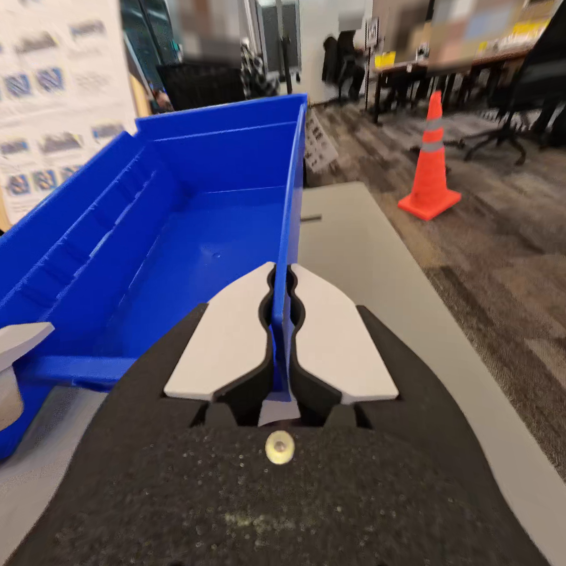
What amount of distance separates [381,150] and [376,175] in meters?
0.736

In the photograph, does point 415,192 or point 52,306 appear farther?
point 415,192

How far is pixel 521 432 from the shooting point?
21.6 centimetres

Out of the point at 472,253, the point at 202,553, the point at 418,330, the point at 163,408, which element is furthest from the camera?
the point at 472,253

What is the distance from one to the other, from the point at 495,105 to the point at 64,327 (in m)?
3.072

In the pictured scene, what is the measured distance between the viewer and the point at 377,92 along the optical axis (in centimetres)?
365.2

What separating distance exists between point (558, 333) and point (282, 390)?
4.653 feet

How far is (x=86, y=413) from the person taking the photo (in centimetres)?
29.4

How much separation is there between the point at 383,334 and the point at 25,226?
254 mm

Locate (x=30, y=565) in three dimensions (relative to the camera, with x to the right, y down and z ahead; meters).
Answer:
(-0.040, 0.045, 0.038)

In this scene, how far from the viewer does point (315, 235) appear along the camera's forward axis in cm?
50.2

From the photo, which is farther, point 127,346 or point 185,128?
point 185,128

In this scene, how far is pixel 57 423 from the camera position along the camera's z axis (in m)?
0.290

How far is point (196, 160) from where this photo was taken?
1.024 feet

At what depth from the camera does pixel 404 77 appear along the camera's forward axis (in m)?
3.590

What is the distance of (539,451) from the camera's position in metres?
0.205

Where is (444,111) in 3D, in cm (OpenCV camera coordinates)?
(242.5, -258.4, 357.4)
